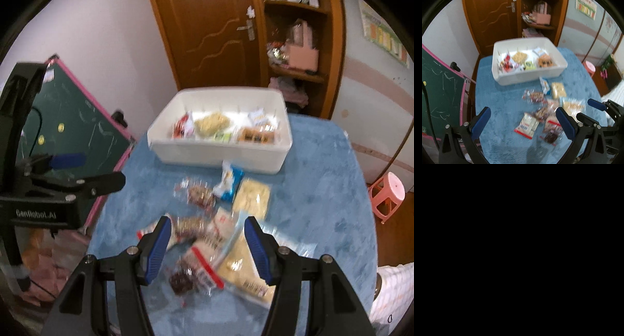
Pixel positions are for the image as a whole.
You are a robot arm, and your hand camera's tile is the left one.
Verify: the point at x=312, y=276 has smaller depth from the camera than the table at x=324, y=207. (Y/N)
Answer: Y
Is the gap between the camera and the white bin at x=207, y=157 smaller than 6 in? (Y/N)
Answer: N
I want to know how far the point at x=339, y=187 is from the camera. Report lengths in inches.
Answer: approx. 10.4 in
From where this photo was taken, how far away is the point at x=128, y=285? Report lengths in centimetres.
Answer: approx. 5.3 cm
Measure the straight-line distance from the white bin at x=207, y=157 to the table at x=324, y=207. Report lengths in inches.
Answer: approx. 10.5 in
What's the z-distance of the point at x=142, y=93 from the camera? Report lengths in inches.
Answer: approx. 41.3 in
